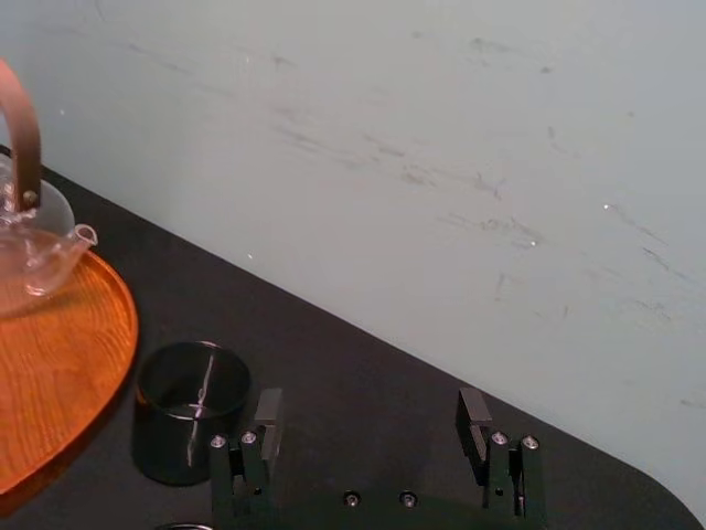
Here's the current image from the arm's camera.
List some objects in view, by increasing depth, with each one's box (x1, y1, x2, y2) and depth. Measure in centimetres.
1. black cup: [132, 342, 250, 486]; 29.9 cm
2. round wooden tray: [0, 252, 138, 516]; 30.4 cm
3. glass teapot: [0, 59, 97, 317]; 30.6 cm

